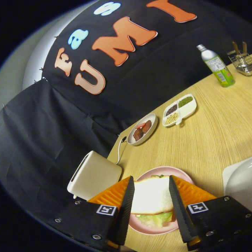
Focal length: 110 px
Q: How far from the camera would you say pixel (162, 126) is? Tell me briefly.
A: I'd say 0.445 metres.
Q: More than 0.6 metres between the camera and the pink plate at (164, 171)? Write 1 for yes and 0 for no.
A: 0
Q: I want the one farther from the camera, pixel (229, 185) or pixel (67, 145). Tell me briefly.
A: That's pixel (67, 145).
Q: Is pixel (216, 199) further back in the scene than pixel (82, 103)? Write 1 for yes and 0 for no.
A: 0
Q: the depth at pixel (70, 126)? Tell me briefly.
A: Looks like 1.122 metres.
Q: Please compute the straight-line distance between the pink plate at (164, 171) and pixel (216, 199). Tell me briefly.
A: Close to 0.194 metres.
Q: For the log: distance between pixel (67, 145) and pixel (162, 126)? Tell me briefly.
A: Straight line: 0.916 metres.
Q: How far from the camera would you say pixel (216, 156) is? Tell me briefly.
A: Its depth is about 0.168 metres.
